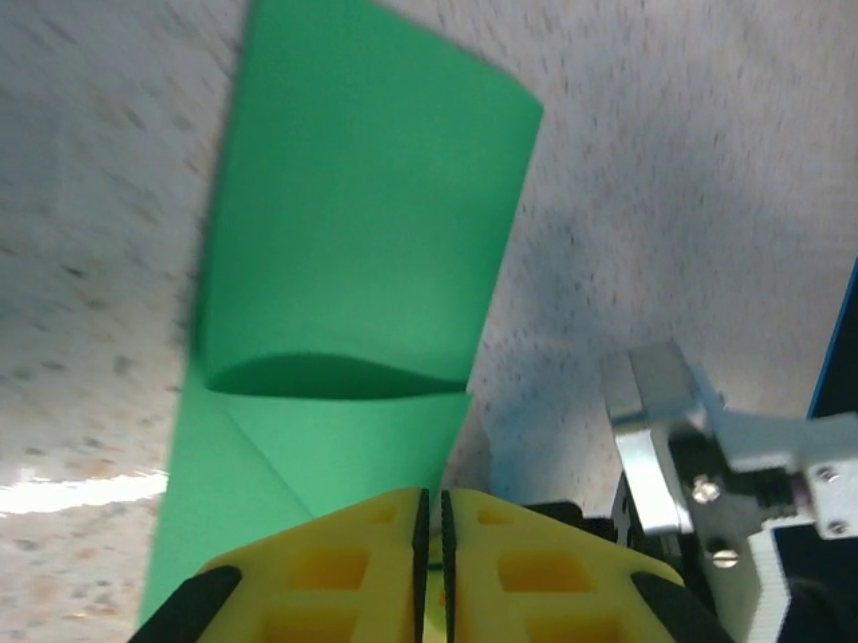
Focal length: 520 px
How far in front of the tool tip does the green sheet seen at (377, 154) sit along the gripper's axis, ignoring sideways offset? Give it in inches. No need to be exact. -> Around 3 inches forward.
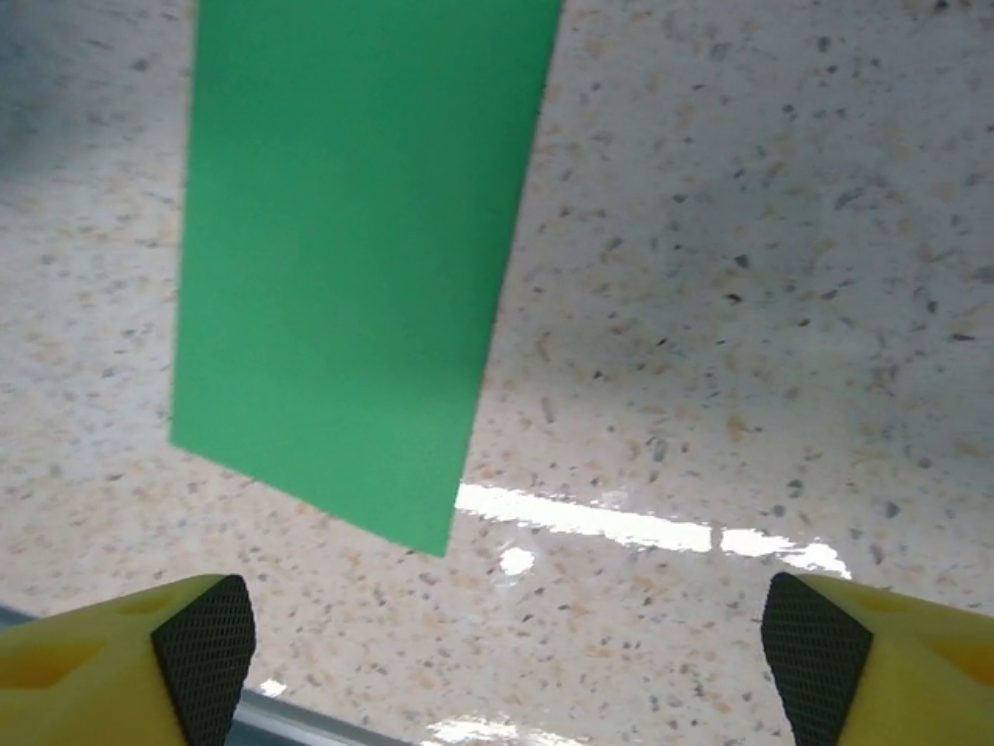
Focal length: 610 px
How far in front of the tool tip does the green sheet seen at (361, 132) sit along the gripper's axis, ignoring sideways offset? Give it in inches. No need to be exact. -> Around 3 inches forward.
